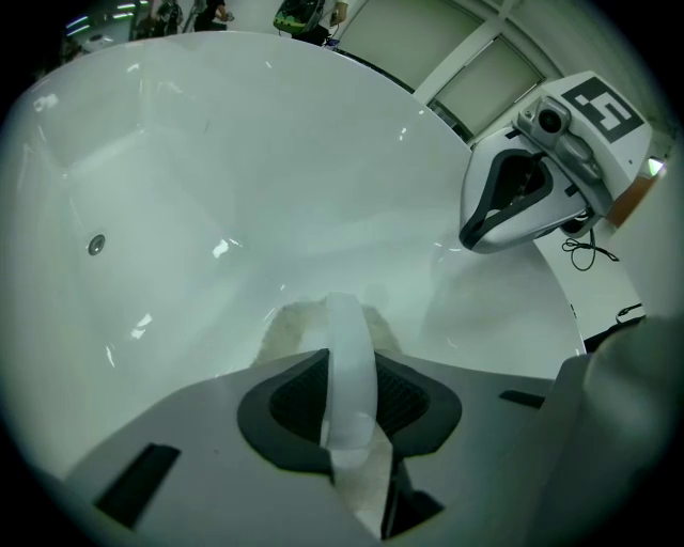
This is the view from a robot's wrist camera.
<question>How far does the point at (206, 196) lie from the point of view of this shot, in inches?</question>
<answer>~14in</answer>
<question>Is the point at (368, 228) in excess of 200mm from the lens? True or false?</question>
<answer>true</answer>
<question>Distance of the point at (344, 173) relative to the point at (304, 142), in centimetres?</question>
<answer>~9cm</answer>
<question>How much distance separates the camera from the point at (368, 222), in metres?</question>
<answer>~0.29m</answer>
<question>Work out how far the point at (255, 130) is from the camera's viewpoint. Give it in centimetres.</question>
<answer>~24cm</answer>
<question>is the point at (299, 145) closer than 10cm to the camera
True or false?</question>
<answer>false</answer>
